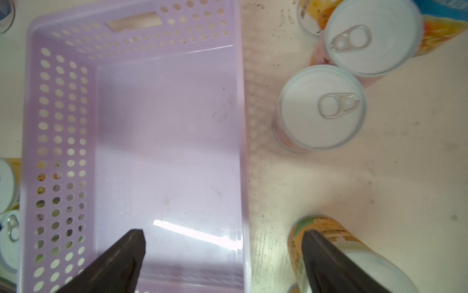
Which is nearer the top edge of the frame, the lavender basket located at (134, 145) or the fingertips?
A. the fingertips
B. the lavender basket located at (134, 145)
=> B
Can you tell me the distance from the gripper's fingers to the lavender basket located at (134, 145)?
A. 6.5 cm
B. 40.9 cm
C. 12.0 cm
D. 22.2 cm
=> D
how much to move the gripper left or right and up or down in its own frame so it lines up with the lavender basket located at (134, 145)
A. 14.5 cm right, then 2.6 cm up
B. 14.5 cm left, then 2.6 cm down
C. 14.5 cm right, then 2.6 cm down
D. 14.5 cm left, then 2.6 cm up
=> B
